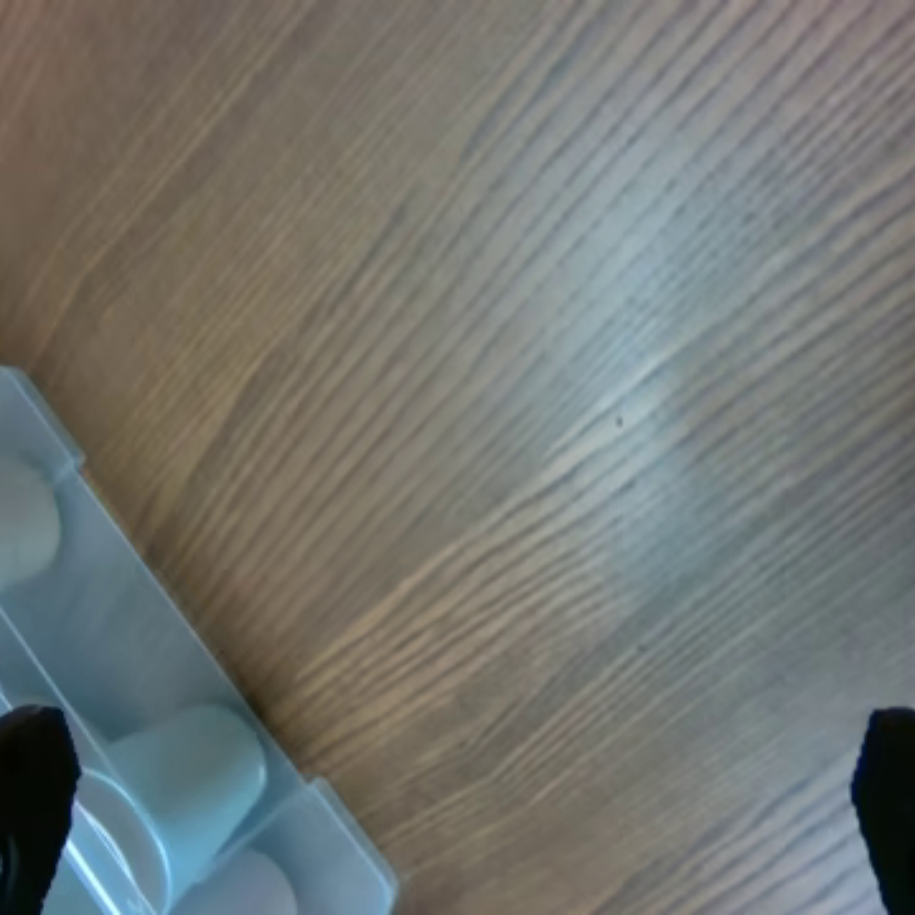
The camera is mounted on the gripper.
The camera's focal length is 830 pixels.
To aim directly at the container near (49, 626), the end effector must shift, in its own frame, down.
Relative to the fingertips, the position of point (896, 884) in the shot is lower.
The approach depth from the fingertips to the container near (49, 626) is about 0.222 meters.
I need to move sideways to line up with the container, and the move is 0.178 meters left.
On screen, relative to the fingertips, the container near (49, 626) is higher.
